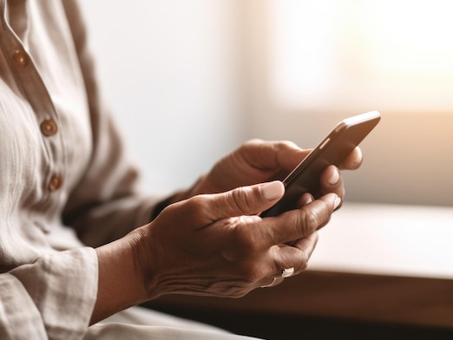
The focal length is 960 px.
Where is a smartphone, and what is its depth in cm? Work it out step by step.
Pixel: (324, 160)
Opposite edges: (267, 216), (372, 111)
Span in pixels = √((372 − 267)² + (216 − 111)²) = 148 px
Physical span ≈ 11.5 cm
Depth = focal length × physical span ÷ span in pixels = 960 × 11.5 ÷ 148 = 74.6 cm
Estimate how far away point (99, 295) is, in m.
0.702
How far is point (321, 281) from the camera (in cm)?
92.0
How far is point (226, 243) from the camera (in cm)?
69.7
